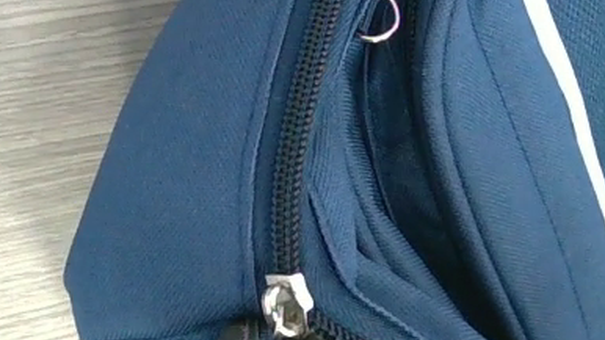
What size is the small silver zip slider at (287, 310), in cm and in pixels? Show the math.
Actual size ≈ 1.2 cm
Edges: (287, 274), (287, 337)
Size in pixels = 337 − 274 = 63 px
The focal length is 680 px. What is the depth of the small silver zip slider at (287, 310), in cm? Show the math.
Distance from the camera = focal length × actual size / size in pixels = 680 × 1.2 / 63 = 13.0 cm
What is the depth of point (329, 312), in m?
0.131
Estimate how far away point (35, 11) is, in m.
0.249
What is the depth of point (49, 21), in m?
0.251
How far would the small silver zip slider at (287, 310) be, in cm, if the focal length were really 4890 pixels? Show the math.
Distance from the camera = focal length × actual size / size in pixels = 4890 × 1.2 / 63 = 93.1 cm
